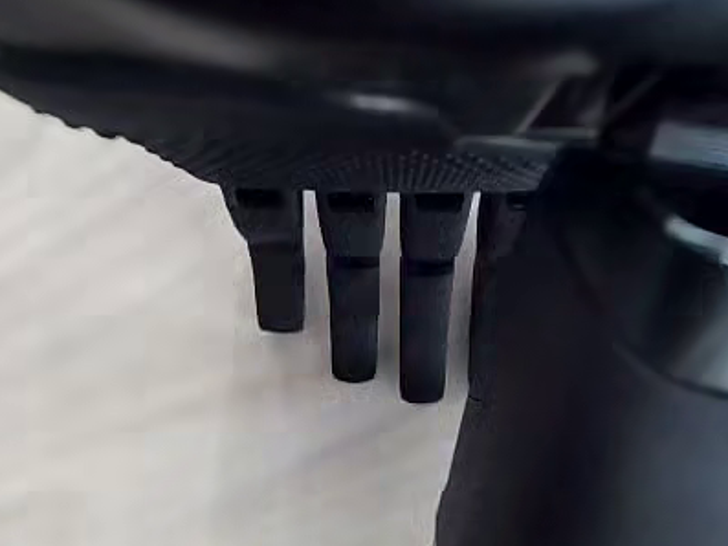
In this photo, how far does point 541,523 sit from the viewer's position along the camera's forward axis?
0.167 ft

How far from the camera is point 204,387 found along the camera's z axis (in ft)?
0.575

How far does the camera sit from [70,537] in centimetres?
20.0

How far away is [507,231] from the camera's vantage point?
10.9 cm

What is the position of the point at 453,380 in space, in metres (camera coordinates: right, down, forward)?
(0.027, 0.032, 0.160)

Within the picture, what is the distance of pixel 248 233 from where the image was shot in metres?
0.136

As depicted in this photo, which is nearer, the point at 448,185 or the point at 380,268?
the point at 448,185

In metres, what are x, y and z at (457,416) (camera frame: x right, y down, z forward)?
(0.029, 0.044, 0.162)

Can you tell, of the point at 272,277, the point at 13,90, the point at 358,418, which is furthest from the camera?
the point at 358,418

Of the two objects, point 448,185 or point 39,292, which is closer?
point 448,185

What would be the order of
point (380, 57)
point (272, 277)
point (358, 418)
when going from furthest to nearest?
point (358, 418) > point (272, 277) > point (380, 57)

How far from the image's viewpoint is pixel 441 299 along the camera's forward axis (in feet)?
0.466

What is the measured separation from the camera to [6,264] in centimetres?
17.8

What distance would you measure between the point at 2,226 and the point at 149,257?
47mm

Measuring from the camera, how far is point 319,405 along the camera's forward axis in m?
0.170

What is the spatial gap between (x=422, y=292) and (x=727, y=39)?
10.3 centimetres

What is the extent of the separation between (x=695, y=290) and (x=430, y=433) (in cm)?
13.3

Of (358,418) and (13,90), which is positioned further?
(358,418)

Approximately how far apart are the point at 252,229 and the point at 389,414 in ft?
0.235

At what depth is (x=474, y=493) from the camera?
0.058m

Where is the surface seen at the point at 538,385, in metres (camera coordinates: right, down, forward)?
(0.017, 0.011, 0.052)

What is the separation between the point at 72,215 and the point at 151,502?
0.099 meters
